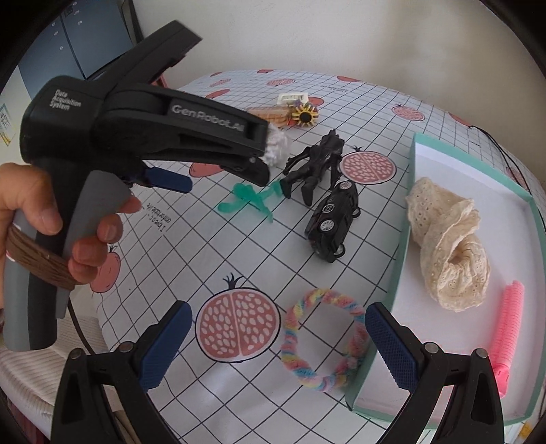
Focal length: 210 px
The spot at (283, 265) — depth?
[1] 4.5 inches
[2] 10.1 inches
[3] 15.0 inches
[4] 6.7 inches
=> [4] 6.7 inches
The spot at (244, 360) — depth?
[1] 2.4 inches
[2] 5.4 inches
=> [2] 5.4 inches
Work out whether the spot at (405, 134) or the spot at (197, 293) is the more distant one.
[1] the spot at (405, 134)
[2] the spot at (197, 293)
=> [1] the spot at (405, 134)
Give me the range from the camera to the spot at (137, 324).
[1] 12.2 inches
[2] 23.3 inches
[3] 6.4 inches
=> [3] 6.4 inches
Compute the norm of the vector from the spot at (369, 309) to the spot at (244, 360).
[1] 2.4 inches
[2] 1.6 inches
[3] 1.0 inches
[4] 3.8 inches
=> [4] 3.8 inches
